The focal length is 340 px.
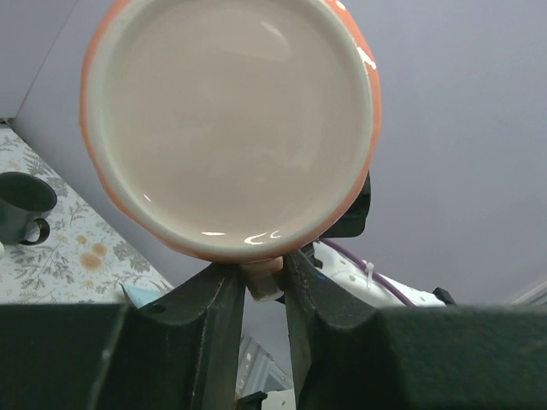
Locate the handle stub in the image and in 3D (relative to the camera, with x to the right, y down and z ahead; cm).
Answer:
(262, 281), at (-0.1, 2.6, 12.0)

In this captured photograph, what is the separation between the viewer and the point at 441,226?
25.44 inches

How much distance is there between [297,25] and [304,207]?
0.04m

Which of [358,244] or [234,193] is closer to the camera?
[234,193]

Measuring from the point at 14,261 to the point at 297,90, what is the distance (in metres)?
0.63

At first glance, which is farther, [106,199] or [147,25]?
[106,199]

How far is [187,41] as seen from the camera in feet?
0.25

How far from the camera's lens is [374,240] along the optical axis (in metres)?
0.68

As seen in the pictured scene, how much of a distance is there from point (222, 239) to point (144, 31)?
0.05 metres

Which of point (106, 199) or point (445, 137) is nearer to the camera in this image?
point (445, 137)

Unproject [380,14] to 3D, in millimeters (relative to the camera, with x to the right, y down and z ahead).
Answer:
(197, -336, 574)

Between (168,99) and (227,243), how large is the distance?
3.9 centimetres

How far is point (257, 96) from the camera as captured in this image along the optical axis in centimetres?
7.7

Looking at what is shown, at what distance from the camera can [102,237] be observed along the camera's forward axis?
27.58 inches

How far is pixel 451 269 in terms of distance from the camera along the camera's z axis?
66.4cm

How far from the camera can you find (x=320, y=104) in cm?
8.0

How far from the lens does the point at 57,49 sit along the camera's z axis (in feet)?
2.31

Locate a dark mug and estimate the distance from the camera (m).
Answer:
(26, 201), 0.556 m

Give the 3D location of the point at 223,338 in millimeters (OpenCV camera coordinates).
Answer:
(-11, 34, 87)
